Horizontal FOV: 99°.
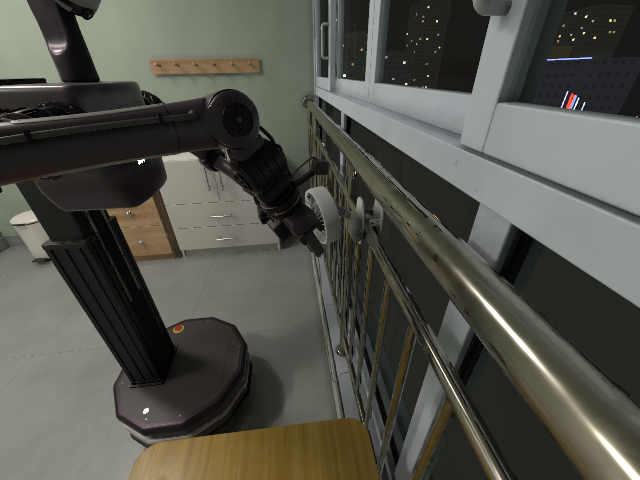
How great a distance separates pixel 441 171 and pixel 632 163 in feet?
0.834

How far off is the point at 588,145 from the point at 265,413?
4.580 feet

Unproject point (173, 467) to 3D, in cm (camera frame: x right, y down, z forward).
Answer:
(-36.2, 56.2, 67.4)

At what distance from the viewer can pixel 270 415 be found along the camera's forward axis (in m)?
1.218

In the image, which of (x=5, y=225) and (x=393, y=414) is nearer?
(x=393, y=414)

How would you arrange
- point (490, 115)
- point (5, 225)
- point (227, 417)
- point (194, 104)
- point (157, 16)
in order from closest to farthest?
point (194, 104) < point (490, 115) < point (227, 417) < point (157, 16) < point (5, 225)

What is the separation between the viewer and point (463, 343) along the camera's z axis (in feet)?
1.462

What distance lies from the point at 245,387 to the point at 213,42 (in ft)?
7.121

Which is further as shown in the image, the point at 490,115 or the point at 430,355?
the point at 430,355

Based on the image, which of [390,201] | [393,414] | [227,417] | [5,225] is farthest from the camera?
[5,225]

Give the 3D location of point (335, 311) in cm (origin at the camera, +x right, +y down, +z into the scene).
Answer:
(7.9, 36.6, 139.6)

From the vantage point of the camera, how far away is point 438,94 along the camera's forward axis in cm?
51.3

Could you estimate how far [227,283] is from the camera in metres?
1.985

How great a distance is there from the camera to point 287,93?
210.6cm

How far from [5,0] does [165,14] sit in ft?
3.005

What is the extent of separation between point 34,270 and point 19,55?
1.525 meters

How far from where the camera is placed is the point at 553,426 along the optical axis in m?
0.186

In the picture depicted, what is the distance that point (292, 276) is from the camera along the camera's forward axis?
2.041 meters

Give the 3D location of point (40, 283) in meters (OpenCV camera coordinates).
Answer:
(-2.066, 0.322, 2.018)

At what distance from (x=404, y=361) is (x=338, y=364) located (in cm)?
81.7

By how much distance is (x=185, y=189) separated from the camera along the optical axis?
1964 mm

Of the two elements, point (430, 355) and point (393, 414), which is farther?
point (393, 414)

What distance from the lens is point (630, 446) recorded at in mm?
154
